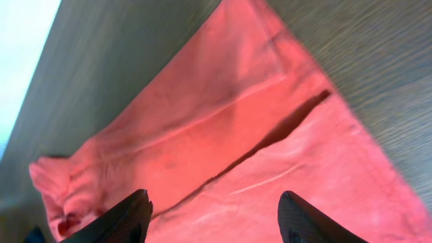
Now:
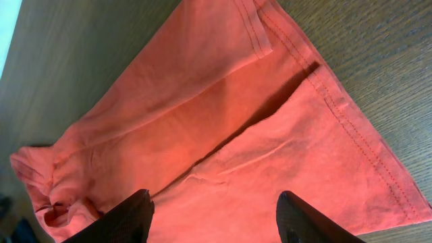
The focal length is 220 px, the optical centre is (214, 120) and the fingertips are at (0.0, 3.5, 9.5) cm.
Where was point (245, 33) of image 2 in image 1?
[258, 60]
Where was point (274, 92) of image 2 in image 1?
[286, 117]
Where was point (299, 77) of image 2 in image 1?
[310, 104]
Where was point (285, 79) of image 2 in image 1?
[297, 105]
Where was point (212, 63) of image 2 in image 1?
[226, 87]
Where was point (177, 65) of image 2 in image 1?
[194, 87]
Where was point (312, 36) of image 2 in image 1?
[324, 65]
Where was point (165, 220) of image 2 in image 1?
[175, 236]
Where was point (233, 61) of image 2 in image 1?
[246, 87]
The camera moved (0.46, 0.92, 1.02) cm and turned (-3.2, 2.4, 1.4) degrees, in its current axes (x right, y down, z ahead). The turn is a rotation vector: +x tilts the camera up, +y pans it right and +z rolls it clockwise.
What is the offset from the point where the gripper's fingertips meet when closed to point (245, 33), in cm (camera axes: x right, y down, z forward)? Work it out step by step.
Same point in image 1: (258, 60)
Lens distortion: small
Corrected for the turn = (258, 60) rotated by (3.2, -2.4, -1.4) degrees = (248, 46)
Shift in y = 46 − 33 = 13 px
Pixels from centre = 46 − 120 = -74 px
Depth = (focal length × move down − pixels from centre × move ahead) / shift = (220 × 0.92 − (-74) × 1.02) / 13 = (202.4 − (-75.48)) / 13 = 277.88 / 13 = 21.4 cm
Right of the camera ≈ 3.1 cm
Down from the camera ≈ -8.6 cm
From the fingertips = (right, down, depth) − fingertips = (3.1, -8.6, 21.4) − (0.0, 3.5, 9.5) = (3.1, -12.1, 11.9) cm
Between the fingers? no
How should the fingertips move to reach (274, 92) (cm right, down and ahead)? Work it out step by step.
Same point in image 1: (286, 117)
Lens distortion: small
Corrected for the turn = (286, 117) rotated by (3.2, -2.4, -1.4) degrees = (276, 103)
Shift in y = 103 − 92 = 11 px
Pixels from centre = 103 − 120 = -17 px
Depth = (focal length × move down − pixels from centre × move ahead) / shift = (220 × 0.92 − (-17) × 1.02) / 11 = (202.4 − (-17.34)) / 11 = 219.74 / 11 = 20.0 cm
Right of the camera = (x − centre x) × depth / focal length = (274 − 214) × 20.0 / 220 = 5.5 cm
Down from the camera = (y − centre y) × depth / focal length = (92 − 120) × 20.0 / 220 = -2.5 cm
From the fingertips = (right, down, depth) − fingertips = (5.5, -2.5, 20.0) − (0.0, 3.5, 9.5) = (5.5, -6.0, 10.5) cm
Between the fingers? no
